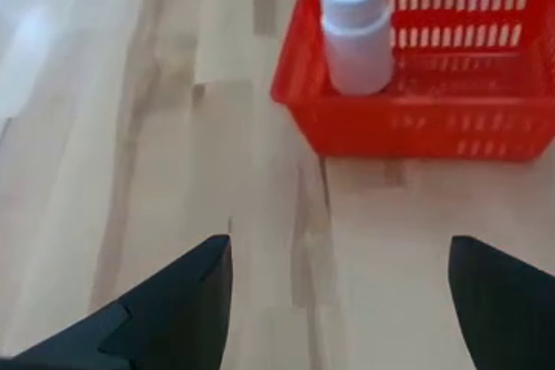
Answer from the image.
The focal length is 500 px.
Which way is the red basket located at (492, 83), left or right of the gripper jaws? Right, judging by the image.
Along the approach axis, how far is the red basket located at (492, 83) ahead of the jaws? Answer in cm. 26.2 cm along the approach axis.
